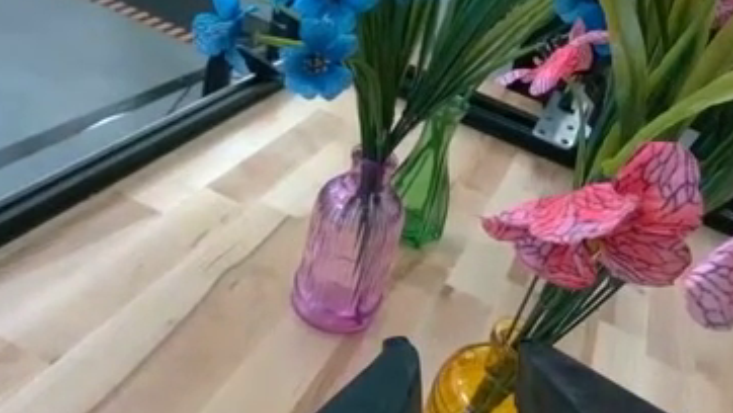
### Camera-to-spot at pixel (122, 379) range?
It's about 38.9 cm away.

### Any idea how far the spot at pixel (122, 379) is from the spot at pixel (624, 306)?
Around 41.5 cm.

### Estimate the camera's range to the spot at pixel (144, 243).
I'd say 49.0 cm.

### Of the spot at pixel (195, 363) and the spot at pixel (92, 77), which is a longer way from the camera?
I'd go with the spot at pixel (92, 77).

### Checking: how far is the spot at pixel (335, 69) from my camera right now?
Somewhere near 26.7 cm.

